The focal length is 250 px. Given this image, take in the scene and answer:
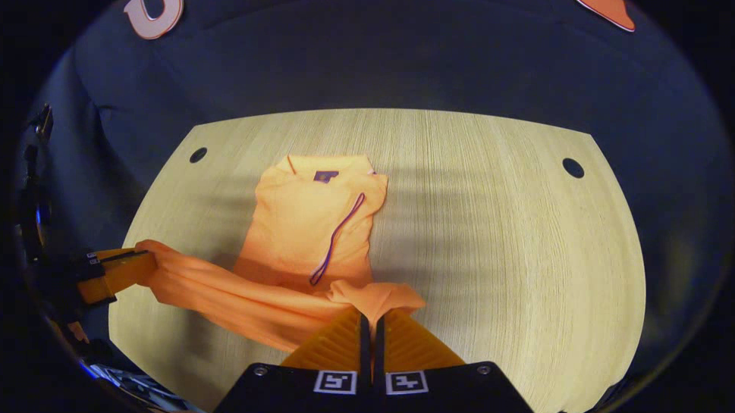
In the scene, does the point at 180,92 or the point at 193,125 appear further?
the point at 193,125

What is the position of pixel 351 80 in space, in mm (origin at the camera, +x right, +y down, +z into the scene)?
(-31, -273, 411)

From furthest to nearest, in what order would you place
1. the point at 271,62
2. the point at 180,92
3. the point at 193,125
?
the point at 193,125
the point at 180,92
the point at 271,62

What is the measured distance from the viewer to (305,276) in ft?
0.914

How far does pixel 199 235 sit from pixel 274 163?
0.683 feet

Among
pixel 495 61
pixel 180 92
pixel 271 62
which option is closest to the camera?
pixel 495 61

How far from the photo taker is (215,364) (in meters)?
0.214

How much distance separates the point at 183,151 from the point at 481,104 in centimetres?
73.5

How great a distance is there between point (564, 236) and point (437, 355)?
340 mm

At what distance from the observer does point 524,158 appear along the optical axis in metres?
0.383

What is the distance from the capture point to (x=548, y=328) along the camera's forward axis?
0.668 ft

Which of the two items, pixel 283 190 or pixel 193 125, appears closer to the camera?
pixel 283 190

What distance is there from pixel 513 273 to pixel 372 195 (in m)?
0.228

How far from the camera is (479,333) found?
0.727 feet

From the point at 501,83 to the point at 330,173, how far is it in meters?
0.363

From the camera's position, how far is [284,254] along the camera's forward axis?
0.977ft

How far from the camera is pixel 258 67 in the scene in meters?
0.378

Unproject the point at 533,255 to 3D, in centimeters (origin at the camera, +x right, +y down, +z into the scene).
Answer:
(23.0, 7.8, 27.6)

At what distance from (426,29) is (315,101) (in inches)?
11.45

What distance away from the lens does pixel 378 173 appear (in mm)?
390

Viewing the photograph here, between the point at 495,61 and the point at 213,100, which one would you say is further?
the point at 213,100

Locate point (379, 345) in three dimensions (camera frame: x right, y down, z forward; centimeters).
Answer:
(0.6, 7.2, 9.5)

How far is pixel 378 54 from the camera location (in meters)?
0.342
